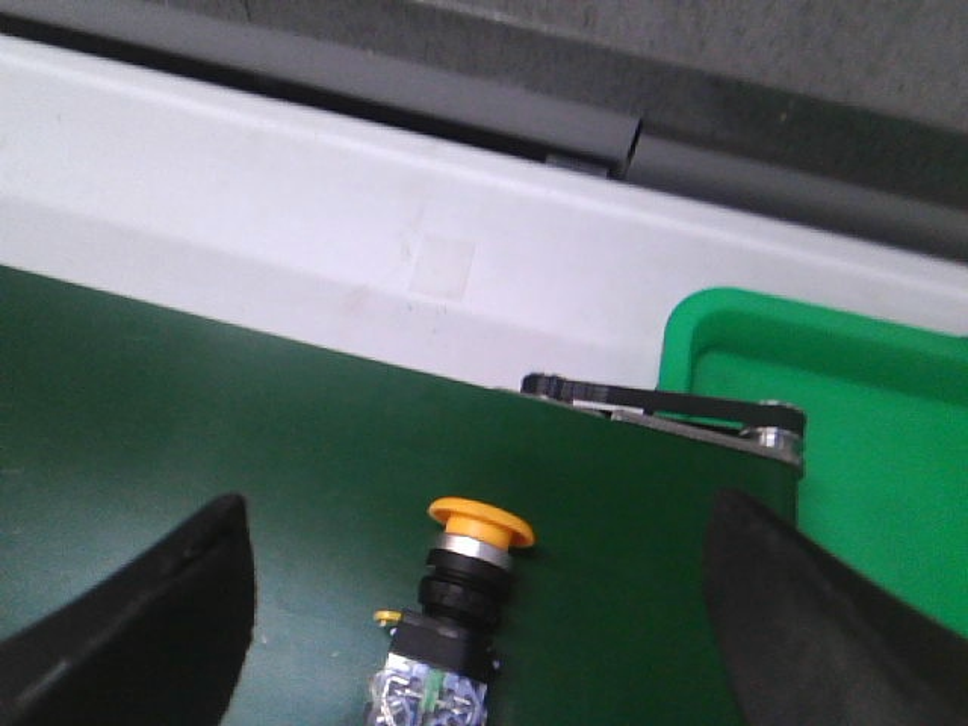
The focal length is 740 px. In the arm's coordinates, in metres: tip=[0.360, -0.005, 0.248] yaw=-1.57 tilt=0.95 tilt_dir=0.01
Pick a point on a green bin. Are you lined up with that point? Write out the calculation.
Green bin: at (862, 439)
Going straight down, the gripper lands at: (501, 705)
Error right in the picture ≈ 0.185 m
Error up in the picture ≈ 0.126 m
Picture right, in the arm's axes = (cos(yaw), sin(yaw)) = (cos(-1.57), sin(-1.57)) = (0.001, -1.000)
Picture up, in the arm's axes = (-sin(yaw), cos(yaw)) = (1.000, 0.001)
Move = error right × picture right + error up × picture up = 0.185 × (0.001, -1.000) + 0.126 × (1.000, 0.001) = (0.126, -0.185) m
New position = tip + move = (0.360, -0.005) + (0.126, -0.185) = (0.486, -0.190) m
Distance to move = √(0.126² + (-0.185)²) = 0.224 m
Lined up (within 0.02 m)? 0.224 ≥ 0.02, so no
